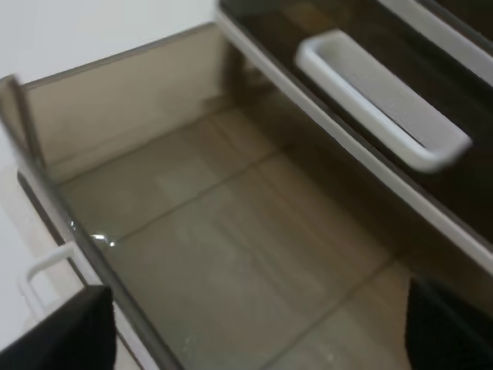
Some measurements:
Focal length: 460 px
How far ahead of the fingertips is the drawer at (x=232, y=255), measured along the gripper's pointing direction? The drawer at (x=232, y=255) is 20.9 centimeters ahead.
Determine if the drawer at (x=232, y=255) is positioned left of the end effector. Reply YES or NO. YES
